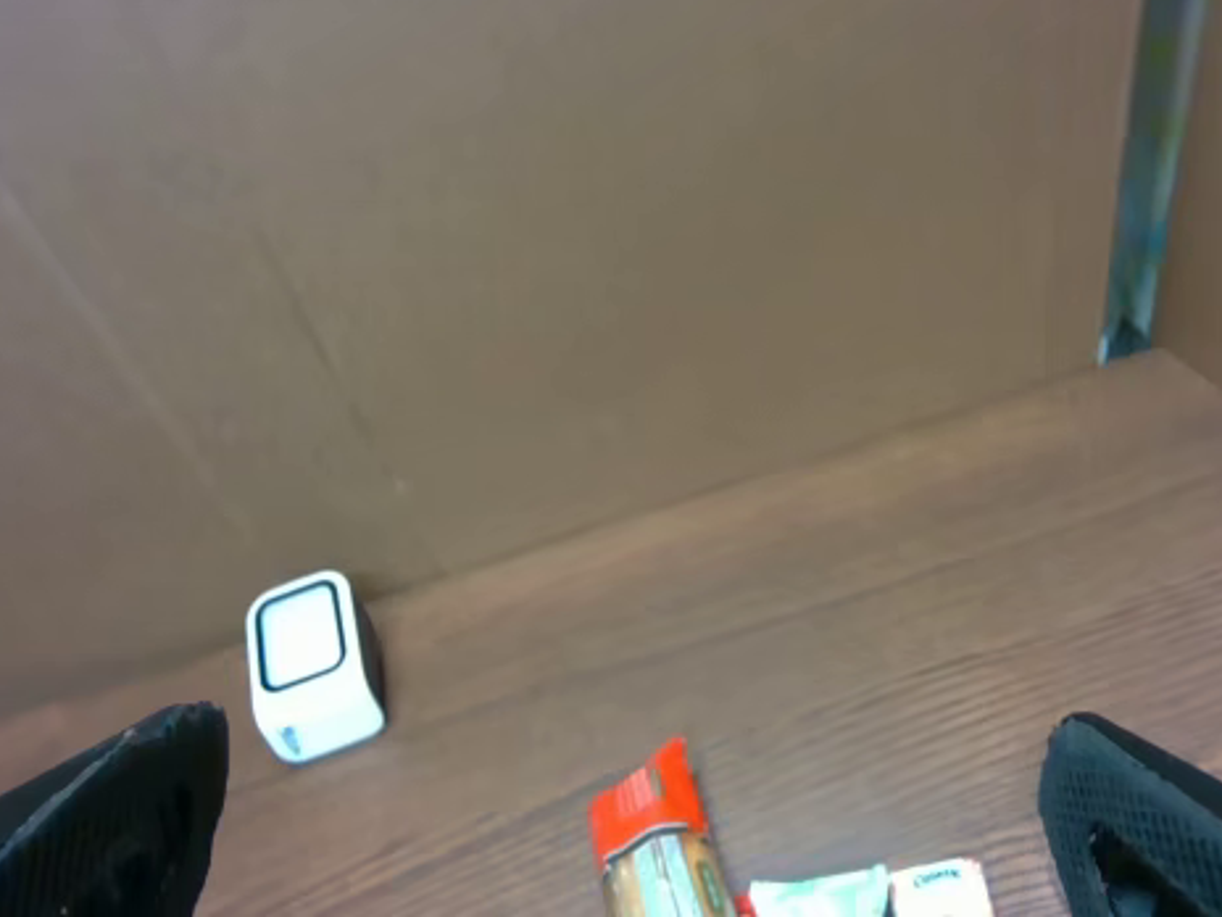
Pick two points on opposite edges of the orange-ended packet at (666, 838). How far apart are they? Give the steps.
Actual size ~ 7.2 cm
Opposite edges: (596, 859), (707, 826)
Size in pixels = sqrt((707 - 596)**2 + (859 - 826)**2) = 116 px
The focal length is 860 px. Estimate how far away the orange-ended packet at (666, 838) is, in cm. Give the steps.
Depth = focal length * actual size / size in pixels = 860 * 7.2 / 116 = 53.4 cm
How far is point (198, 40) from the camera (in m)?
0.522
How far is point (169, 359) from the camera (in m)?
0.642
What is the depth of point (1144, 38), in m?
0.630
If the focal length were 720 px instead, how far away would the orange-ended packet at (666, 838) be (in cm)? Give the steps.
Depth = focal length * actual size / size in pixels = 720 * 7.2 / 116 = 44.7 cm
